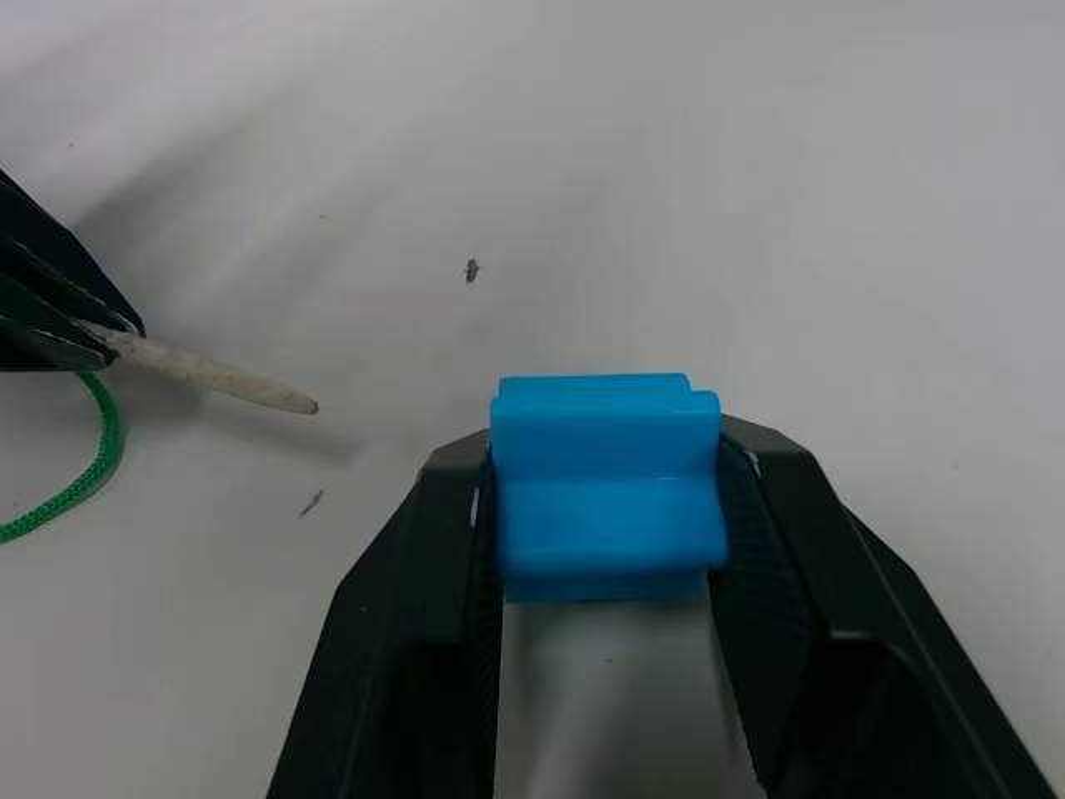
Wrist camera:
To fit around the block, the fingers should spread 28 millimeters.
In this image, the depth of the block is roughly 84 millimeters.
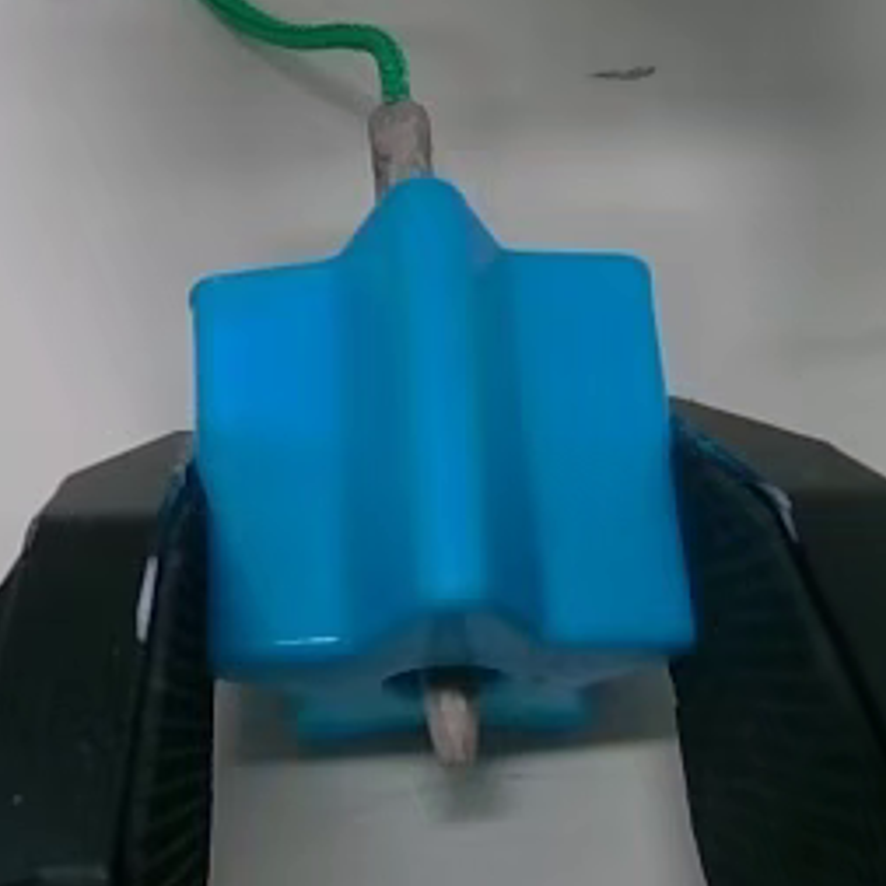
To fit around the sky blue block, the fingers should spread 30 millimeters.
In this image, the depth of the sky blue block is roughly 79 millimeters.
